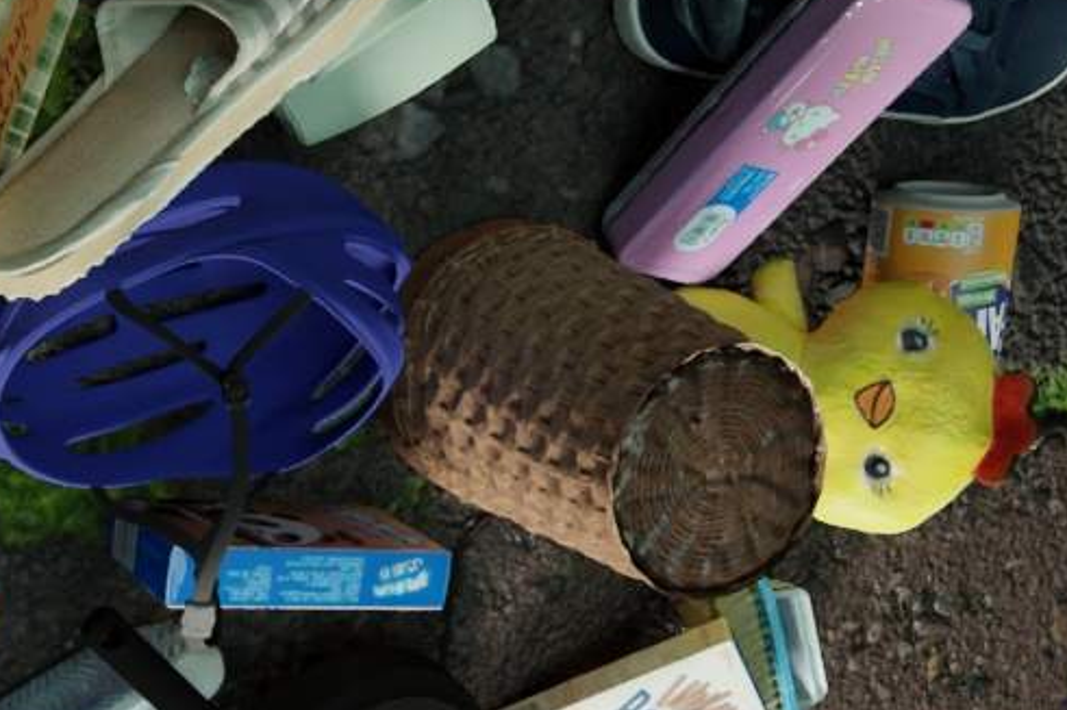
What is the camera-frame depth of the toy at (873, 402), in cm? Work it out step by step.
Edges: (768, 260), (926, 520)
Real span across the view ≈ 16.3 cm
Apparent span = √((926 - 768)² + (520 - 260)²) = 304 px
Focal length ≈ 1990 px
Distance from the camera = focal length · real span / apparent span = 1990 · 16.3 / 304 = 106.7 cm
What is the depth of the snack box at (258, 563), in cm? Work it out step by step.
Edges: (110, 551), (451, 559)
Real span across the view ≈ 17.1 cm
Apparent span = √((451 - 110)² + (559 - 551)²) = 341 px
Distance from the camera = focal length · real span / apparent span = 1990 · 17.1 / 341 = 99.8 cm
